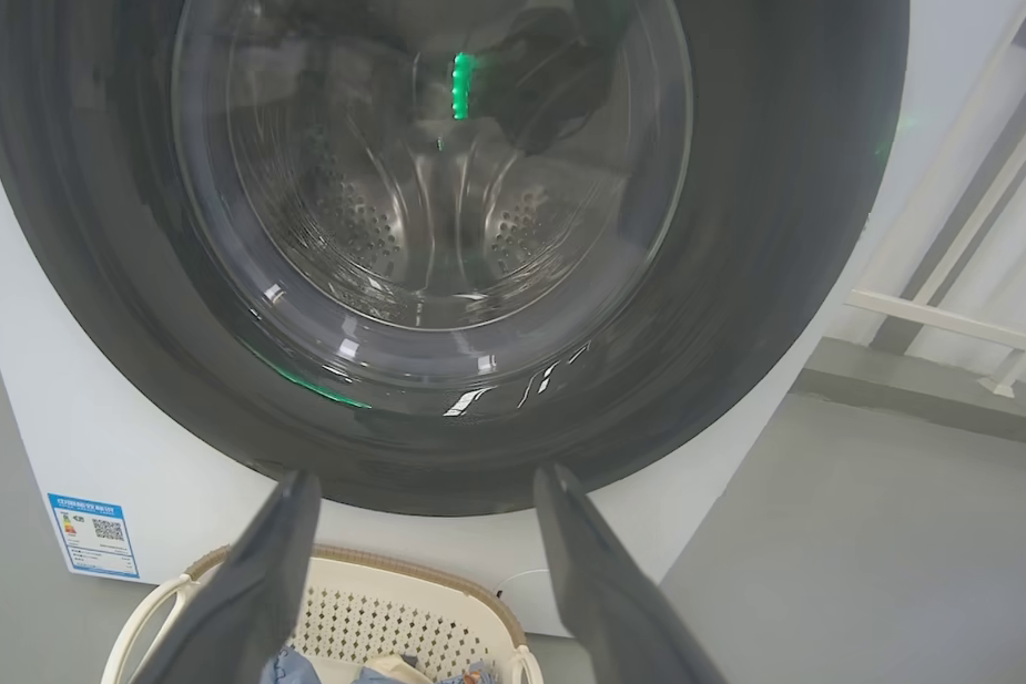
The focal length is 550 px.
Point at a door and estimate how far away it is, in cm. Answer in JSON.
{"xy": [64, 223], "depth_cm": 31.4}
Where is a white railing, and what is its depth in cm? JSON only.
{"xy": [953, 310], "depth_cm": 123.5}
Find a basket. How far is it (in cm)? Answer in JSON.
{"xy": [398, 611], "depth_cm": 50.5}
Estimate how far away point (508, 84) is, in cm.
33.1
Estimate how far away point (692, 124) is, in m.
0.304
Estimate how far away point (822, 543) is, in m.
0.815
